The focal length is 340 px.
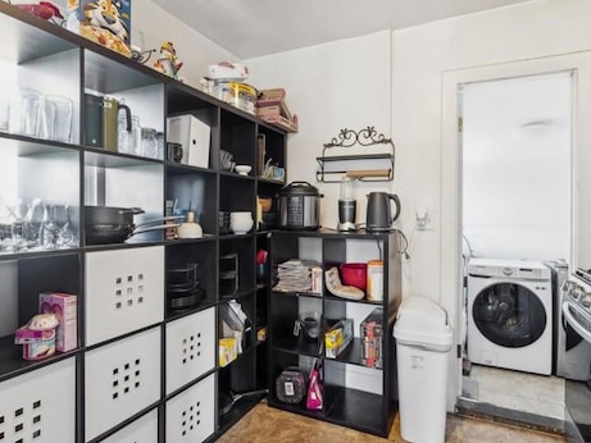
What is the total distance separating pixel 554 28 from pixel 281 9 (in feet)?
5.33

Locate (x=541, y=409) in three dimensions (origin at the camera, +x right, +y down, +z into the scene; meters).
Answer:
(1.64, 1.25, 2.17)

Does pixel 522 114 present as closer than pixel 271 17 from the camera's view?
No

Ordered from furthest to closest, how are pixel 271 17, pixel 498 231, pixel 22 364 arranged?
1. pixel 498 231
2. pixel 271 17
3. pixel 22 364

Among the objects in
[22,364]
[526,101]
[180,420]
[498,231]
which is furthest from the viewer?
[498,231]

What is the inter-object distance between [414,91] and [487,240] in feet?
6.40

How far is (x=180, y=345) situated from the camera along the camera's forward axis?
174 cm

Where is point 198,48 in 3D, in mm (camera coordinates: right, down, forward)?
(-673, -1212, 2425)

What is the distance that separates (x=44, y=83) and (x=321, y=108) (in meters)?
1.69

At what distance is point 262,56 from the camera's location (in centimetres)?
278

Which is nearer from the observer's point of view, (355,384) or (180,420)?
(180,420)

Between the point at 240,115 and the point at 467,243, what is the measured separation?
2636 millimetres

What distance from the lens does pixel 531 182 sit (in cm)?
322

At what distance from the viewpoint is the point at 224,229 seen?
2119mm

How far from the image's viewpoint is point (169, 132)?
185 cm

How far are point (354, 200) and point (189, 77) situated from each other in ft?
4.59

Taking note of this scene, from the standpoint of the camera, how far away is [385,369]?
1973 millimetres

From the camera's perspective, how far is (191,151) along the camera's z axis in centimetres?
181

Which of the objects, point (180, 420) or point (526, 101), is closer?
point (180, 420)

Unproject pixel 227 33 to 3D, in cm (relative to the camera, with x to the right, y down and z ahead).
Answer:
(-47, -133, 244)

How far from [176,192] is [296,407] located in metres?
1.58

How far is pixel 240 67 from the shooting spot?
84.9 inches

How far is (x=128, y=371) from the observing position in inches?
58.4
